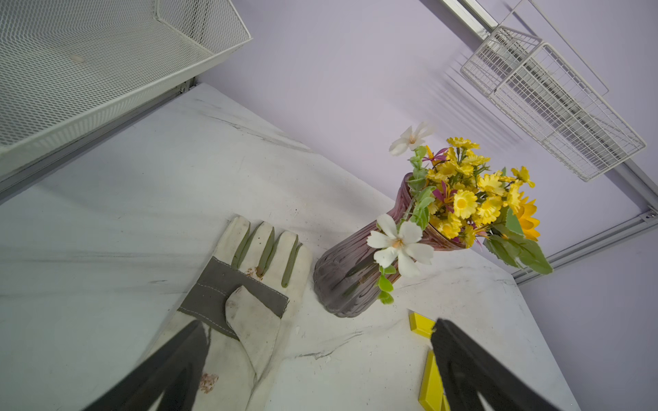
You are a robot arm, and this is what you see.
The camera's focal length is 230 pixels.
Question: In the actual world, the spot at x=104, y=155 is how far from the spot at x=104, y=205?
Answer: Looks like 84 millimeters.

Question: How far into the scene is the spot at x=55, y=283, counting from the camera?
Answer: 226 millimeters.

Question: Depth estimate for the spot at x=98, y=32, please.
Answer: Looks like 272 millimeters.

